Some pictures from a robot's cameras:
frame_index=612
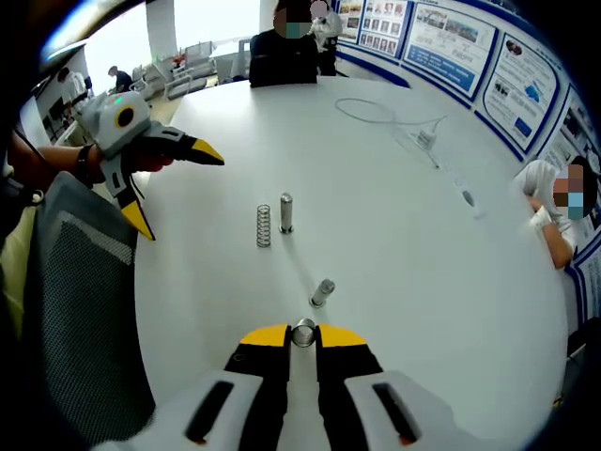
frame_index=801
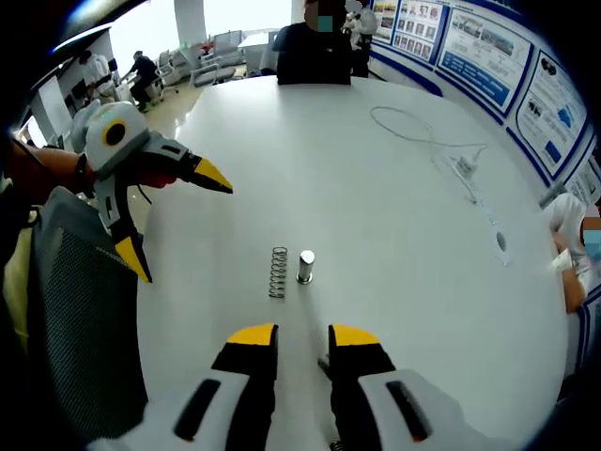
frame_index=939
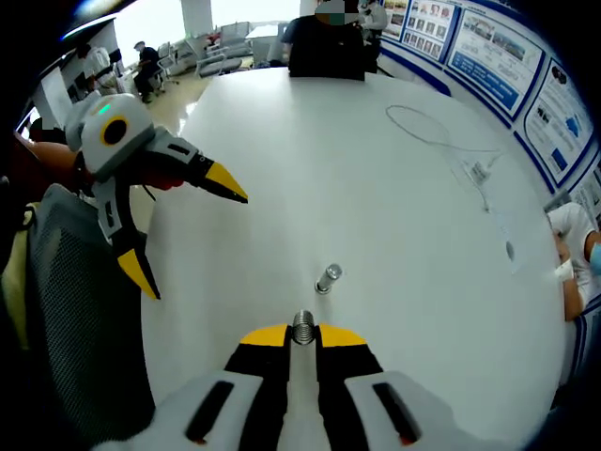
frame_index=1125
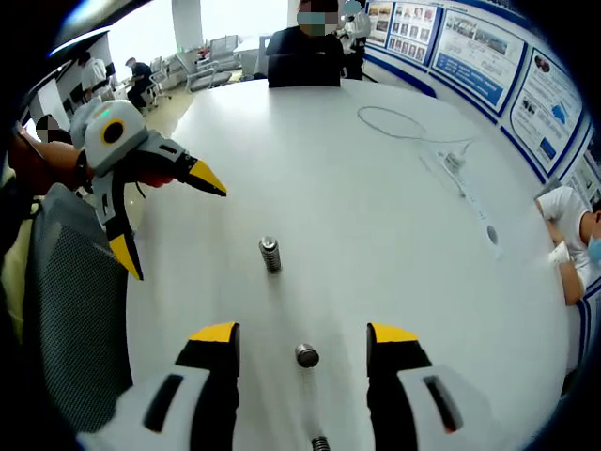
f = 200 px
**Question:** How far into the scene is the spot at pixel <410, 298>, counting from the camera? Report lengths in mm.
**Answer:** Roughly 193 mm

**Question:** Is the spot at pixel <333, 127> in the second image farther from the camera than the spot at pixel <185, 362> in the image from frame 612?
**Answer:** Yes

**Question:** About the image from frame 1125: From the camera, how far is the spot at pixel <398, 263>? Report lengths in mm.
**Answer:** Roughly 214 mm

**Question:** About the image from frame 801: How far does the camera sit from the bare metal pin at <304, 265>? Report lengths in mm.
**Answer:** Roughly 152 mm

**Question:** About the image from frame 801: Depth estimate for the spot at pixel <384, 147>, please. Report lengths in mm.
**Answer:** Roughly 318 mm

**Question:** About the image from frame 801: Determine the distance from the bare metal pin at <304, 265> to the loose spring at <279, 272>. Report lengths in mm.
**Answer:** Roughly 58 mm

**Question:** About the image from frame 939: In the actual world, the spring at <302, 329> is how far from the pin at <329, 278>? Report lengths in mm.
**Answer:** Roughly 44 mm

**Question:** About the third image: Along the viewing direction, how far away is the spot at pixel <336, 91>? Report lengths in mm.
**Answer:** Roughly 391 mm

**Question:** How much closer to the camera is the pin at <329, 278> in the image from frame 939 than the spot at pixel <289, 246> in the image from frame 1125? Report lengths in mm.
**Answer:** 75 mm

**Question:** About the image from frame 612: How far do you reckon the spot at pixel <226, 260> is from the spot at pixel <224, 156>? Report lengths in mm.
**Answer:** Roughly 189 mm

